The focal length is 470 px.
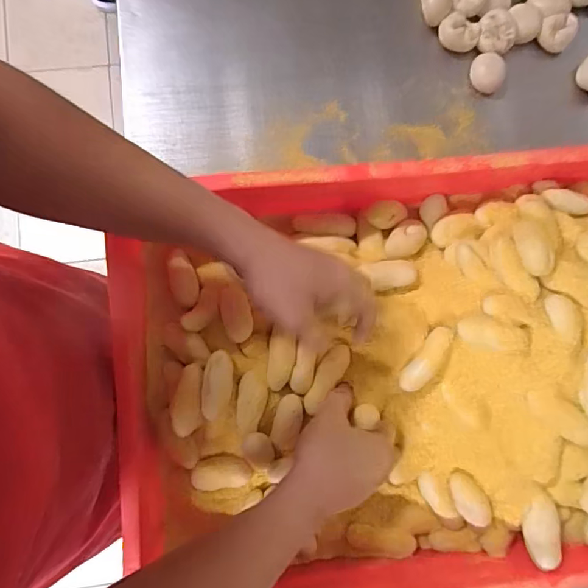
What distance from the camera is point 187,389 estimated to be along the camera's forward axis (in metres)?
0.472

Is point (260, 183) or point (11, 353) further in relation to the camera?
point (260, 183)

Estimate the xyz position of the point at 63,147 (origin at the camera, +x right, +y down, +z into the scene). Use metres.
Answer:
(-0.160, -0.102, 0.325)

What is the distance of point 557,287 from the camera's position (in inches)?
18.33

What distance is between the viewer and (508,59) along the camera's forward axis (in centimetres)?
60.4

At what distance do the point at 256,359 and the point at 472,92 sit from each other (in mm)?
434

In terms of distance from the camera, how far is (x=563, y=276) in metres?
0.466

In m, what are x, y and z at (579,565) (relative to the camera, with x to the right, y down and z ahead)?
(0.270, 0.257, 0.442)

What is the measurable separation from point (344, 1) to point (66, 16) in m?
1.203

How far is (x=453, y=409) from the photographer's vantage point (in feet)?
1.570

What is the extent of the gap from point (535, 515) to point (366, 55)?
568 mm

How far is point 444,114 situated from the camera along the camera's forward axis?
23.12 inches

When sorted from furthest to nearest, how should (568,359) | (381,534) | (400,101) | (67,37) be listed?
(67,37)
(400,101)
(381,534)
(568,359)

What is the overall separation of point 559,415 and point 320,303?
0.252m

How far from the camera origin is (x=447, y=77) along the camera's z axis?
0.598m

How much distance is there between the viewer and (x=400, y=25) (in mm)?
620

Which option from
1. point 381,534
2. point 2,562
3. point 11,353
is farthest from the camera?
point 381,534

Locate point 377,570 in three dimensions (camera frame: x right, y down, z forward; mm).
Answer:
(83, 275, 465)

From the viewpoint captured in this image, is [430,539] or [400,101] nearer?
[430,539]

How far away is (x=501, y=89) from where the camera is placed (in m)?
0.587

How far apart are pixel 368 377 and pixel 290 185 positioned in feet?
0.715

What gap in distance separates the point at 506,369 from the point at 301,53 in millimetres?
454
